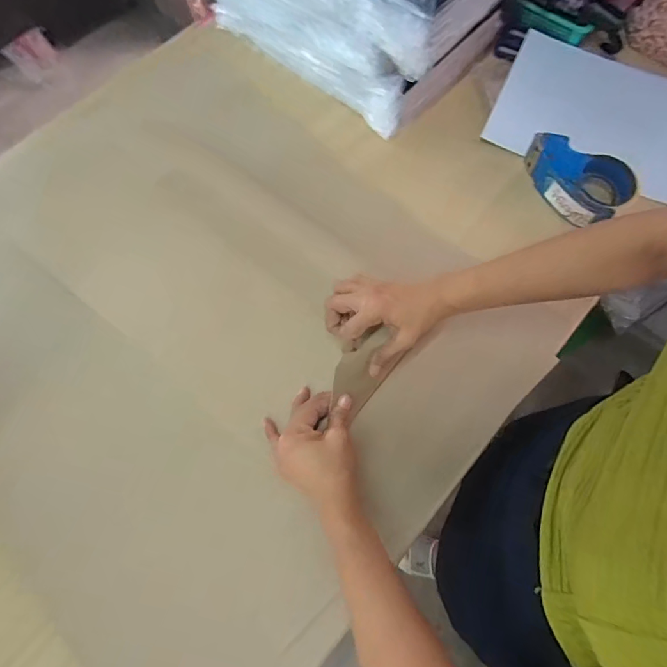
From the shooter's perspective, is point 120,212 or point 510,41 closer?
point 120,212

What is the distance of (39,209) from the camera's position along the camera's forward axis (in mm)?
636

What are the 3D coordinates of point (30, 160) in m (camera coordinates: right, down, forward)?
(-0.424, -0.246, 0.684)

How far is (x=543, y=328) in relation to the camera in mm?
592

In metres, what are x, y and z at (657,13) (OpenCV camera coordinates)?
(0.551, -0.544, 0.704)

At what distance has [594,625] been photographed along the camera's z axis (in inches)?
8.76

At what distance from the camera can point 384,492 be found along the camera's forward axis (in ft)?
1.793

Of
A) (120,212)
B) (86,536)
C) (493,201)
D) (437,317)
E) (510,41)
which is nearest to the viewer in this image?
(437,317)

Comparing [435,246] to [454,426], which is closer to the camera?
[454,426]

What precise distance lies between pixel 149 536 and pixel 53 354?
24.5 cm

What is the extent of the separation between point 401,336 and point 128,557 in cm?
39.3

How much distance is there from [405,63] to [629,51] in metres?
0.484

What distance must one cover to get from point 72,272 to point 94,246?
0.042 m

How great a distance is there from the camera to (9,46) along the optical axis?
7.222 ft

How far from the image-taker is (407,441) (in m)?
0.578

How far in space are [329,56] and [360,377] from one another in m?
0.527

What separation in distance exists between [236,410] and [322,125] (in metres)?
0.473

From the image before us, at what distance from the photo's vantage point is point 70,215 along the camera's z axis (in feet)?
2.048

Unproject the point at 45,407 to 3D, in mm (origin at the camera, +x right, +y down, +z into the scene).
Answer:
(-337, 86, 579)

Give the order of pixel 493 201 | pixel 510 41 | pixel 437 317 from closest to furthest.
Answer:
pixel 437 317, pixel 493 201, pixel 510 41

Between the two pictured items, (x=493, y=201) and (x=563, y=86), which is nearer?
(x=493, y=201)

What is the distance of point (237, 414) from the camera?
1.820 feet

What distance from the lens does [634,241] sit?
0.370m
